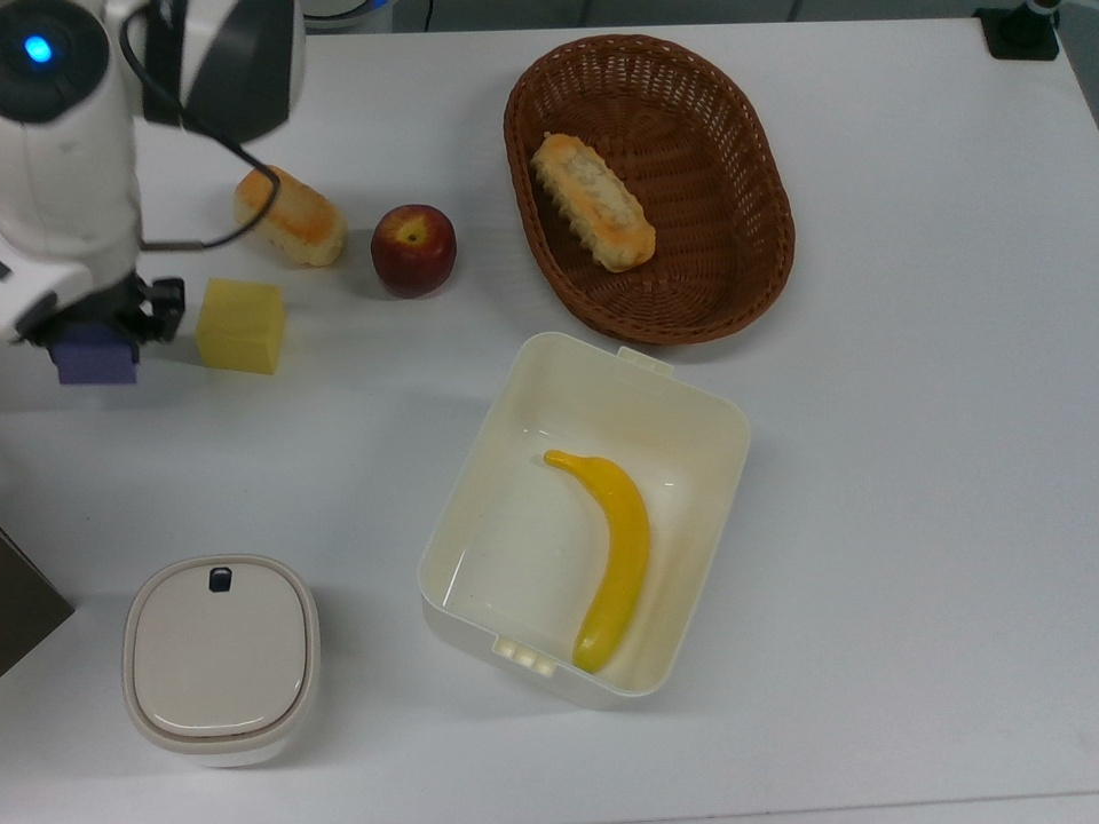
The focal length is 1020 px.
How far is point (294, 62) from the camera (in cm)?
59.2
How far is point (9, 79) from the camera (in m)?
0.49
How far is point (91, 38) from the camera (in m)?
0.51
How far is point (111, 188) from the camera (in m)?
0.56
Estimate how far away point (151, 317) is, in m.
0.79
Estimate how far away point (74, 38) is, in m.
0.50
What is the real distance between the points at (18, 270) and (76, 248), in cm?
3.9
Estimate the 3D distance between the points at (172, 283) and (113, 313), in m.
0.06
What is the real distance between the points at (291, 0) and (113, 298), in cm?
22.5
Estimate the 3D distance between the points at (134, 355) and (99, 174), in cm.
28.4
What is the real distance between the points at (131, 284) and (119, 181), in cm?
13.8
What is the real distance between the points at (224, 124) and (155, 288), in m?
0.18
